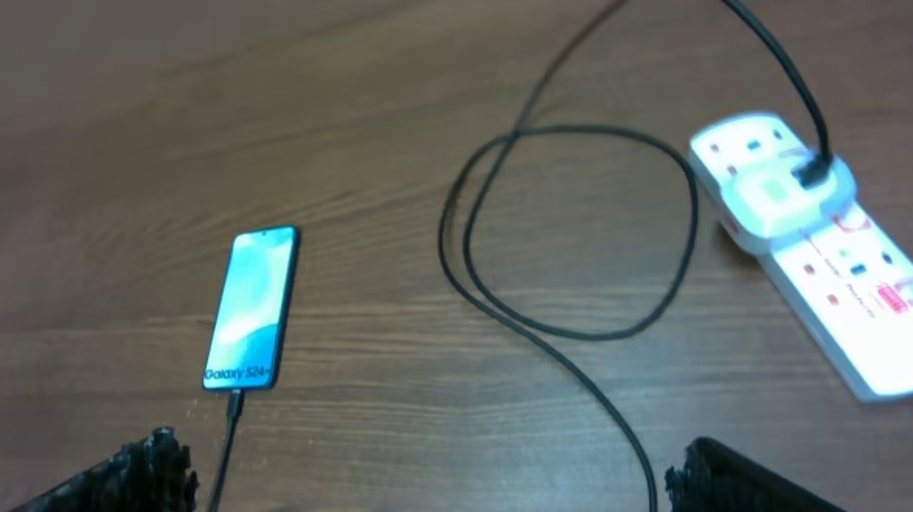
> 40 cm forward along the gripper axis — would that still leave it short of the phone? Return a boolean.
false
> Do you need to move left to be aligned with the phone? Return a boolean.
true
